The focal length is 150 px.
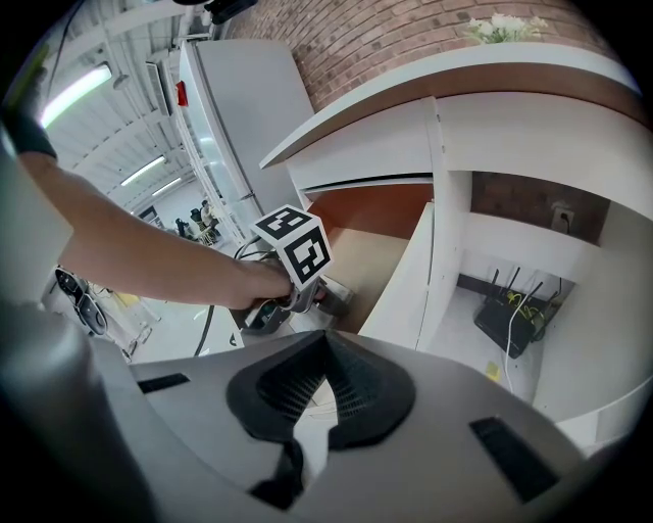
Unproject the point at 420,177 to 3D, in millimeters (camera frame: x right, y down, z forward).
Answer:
(114, -102, 159)

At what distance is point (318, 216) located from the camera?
1.351 ft

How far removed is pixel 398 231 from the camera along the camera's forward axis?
0.282 metres

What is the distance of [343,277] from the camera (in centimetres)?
33.2

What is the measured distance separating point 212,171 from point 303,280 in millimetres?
1013

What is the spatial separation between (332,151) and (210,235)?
174.39 inches

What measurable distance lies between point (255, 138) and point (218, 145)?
0.159m

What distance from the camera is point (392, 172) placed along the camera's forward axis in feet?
0.570

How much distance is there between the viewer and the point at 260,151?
0.563m

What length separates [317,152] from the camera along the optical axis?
9.25 inches

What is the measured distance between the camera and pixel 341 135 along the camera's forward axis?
0.600 ft

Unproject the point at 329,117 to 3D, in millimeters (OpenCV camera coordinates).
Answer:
(1, -148, 127)

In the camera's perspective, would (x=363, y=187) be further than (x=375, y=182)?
Yes

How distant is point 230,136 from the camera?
46.0 cm

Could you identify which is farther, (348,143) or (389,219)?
(389,219)

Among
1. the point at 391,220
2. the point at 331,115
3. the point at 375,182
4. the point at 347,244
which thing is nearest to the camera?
the point at 331,115

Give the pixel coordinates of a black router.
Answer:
(505, 321)

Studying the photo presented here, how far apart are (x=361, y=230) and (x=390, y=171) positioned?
201mm
